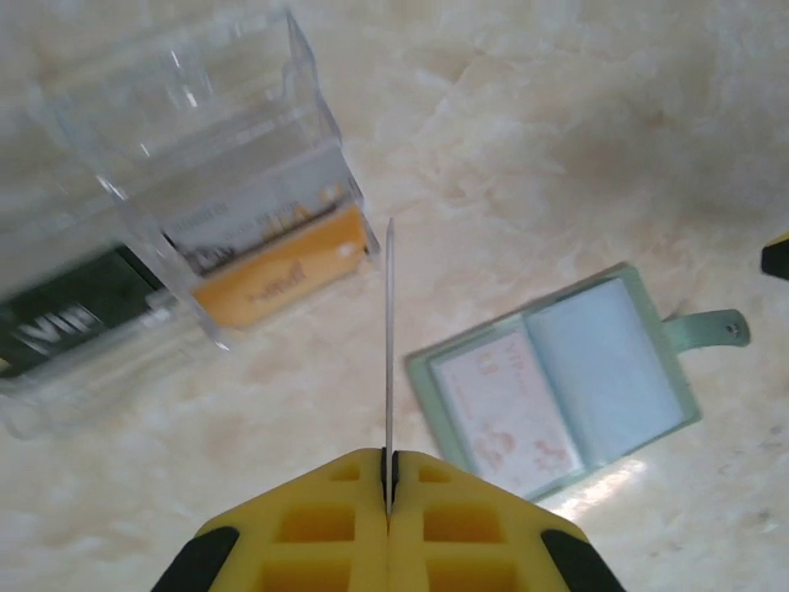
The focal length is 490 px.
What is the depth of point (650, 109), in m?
0.33
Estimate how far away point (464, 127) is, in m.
0.31
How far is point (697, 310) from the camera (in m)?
0.31
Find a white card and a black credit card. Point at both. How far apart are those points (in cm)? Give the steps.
White card: at (508, 418), depth ≈ 27.9 cm
Black credit card: at (91, 299), depth ≈ 21.3 cm
Difference across the image ≈ 21.2 cm
Depth difference = 27.9 − 21.3 = 6.6 cm
Total distance = √(difference across the image² + depth difference²) = √(21.2² + 6.6²) = 22.2 cm
